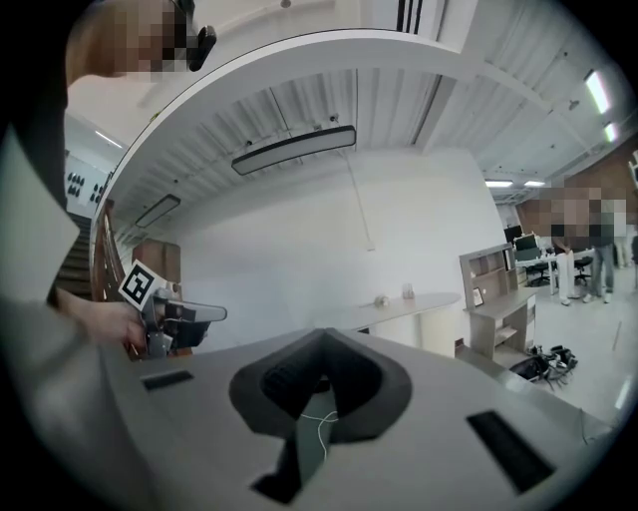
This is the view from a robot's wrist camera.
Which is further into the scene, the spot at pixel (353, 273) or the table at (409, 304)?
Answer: The spot at pixel (353, 273)
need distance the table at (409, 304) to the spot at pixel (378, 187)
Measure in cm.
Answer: ~136.2 cm
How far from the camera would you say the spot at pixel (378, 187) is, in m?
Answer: ~1.682 m
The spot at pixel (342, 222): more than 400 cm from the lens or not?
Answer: Nope
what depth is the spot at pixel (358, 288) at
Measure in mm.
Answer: ~1557 mm
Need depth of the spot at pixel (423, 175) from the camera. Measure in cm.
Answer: ~162.7 cm
